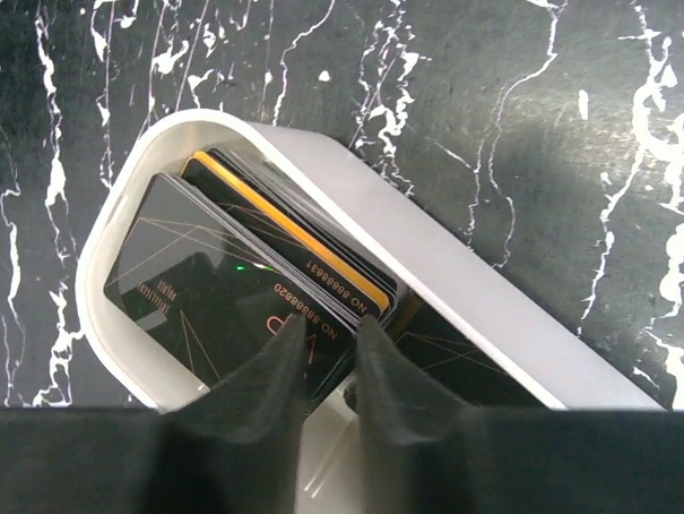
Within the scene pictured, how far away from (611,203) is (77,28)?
0.26 m

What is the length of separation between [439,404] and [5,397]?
351 mm

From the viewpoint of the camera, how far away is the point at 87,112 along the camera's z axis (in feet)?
0.84

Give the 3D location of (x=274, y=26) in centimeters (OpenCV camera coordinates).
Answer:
(-2.9, -10.0, 21.3)

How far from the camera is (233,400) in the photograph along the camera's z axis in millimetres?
82

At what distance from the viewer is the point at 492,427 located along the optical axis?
3.9 centimetres

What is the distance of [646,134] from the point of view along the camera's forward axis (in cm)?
17.4

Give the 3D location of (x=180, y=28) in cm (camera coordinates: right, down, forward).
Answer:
(-7.6, -10.7, 22.9)

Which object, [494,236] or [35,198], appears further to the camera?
[35,198]

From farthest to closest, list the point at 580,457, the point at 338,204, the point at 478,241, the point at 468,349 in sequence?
the point at 478,241 > the point at 468,349 > the point at 338,204 > the point at 580,457

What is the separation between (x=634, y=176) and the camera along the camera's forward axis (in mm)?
177

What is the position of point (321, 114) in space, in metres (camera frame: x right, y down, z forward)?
(-0.009, -0.061, 0.213)

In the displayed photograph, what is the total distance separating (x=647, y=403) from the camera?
17.9cm

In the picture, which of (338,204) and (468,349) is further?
(468,349)

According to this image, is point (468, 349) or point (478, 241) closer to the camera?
point (468, 349)

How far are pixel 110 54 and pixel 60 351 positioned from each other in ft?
0.58

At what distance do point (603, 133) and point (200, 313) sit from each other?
15.7 centimetres

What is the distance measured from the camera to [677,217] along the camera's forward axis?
175 millimetres

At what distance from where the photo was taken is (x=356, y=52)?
203 mm

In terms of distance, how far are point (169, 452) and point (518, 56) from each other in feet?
0.61

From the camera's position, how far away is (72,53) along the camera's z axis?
252 millimetres

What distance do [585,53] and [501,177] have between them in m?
0.05

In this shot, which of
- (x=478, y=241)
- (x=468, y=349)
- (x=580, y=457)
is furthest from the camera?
(x=478, y=241)
